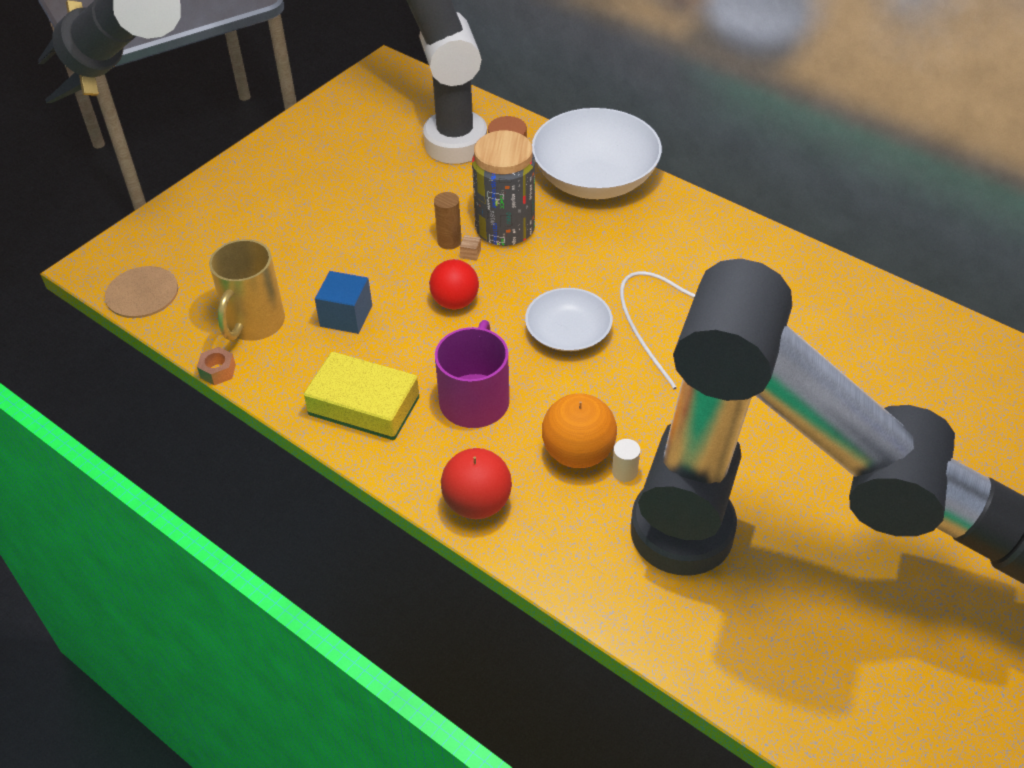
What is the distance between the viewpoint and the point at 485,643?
1940 millimetres

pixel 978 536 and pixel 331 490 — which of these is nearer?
pixel 978 536

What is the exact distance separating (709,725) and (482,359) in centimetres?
49.2

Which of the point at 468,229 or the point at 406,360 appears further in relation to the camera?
the point at 468,229

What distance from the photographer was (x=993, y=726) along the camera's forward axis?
3.586ft

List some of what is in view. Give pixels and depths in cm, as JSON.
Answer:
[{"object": "cube", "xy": [343, 302], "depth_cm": 140.6}, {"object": "mug", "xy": [249, 297], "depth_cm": 138.4}]

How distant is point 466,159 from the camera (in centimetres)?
165.4

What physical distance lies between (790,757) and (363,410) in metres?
0.577

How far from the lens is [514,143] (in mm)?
1472

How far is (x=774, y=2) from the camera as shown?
1.544 m

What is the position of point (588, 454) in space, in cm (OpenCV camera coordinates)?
(8.2, 7.6, 125.4)

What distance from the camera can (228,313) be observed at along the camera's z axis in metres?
1.411

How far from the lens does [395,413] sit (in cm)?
130.8

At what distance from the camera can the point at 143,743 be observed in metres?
1.833

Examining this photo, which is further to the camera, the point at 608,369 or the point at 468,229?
the point at 468,229

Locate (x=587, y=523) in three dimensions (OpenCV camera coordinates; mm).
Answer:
(81, 150, 1251)

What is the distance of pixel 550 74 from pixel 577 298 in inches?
23.08

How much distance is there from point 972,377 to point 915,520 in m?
0.394
